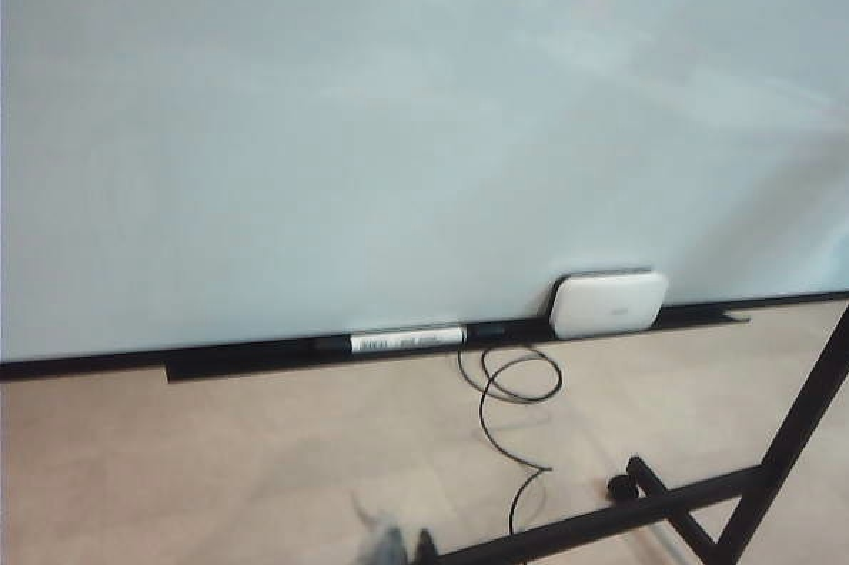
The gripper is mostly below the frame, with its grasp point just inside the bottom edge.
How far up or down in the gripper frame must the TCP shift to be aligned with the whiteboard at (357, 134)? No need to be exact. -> down by 5cm
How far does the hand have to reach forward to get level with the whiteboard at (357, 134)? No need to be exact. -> 40cm
